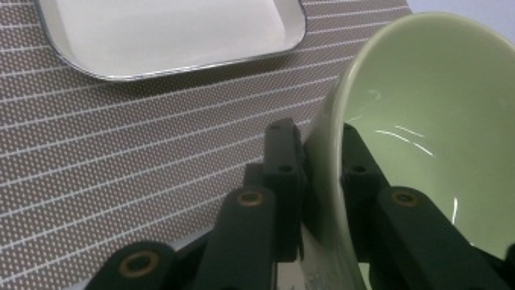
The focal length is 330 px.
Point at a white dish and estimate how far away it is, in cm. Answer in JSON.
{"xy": [160, 6], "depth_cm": 20.0}
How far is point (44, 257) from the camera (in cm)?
13.9
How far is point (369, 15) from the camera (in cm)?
28.6
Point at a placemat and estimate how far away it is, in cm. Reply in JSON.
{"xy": [69, 157], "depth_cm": 15.5}
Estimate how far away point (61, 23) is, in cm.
17.1
